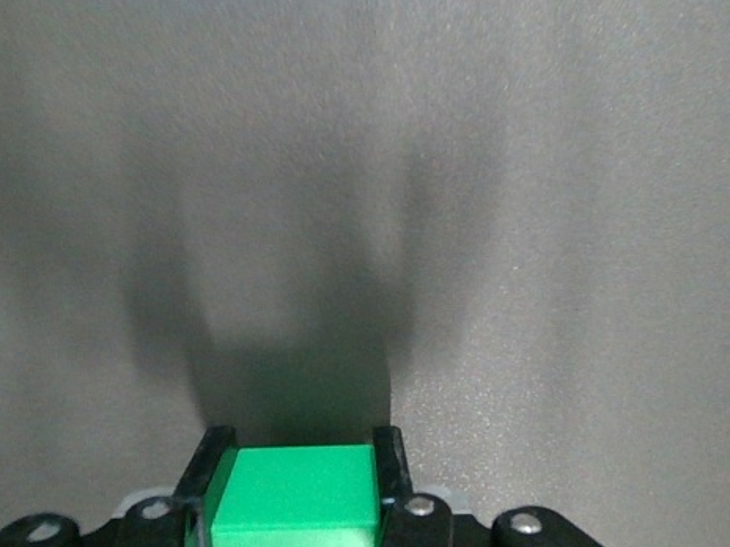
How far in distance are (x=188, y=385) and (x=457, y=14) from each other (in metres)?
0.12

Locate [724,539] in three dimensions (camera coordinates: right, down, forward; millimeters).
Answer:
(103, 77, 180)

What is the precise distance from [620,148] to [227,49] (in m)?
0.10

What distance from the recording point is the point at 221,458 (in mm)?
143

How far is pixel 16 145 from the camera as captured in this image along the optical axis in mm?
146

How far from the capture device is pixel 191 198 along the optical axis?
0.15 meters

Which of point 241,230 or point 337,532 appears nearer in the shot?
point 337,532

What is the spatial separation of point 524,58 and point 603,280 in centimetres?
6.0

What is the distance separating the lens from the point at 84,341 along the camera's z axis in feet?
0.52

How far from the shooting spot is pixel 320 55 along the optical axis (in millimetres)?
142

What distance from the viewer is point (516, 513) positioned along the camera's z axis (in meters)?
0.11

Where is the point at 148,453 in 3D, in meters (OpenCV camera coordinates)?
(-0.060, 0.050, 0.169)

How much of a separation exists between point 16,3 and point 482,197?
12.0 cm

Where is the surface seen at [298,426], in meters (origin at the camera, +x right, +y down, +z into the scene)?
(-0.019, 0.042, 0.168)

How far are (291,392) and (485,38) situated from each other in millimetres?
102

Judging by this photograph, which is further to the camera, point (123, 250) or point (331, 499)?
point (123, 250)

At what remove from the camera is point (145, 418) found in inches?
6.53

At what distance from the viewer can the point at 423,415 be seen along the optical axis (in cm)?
16.8

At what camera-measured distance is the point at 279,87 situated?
144 millimetres
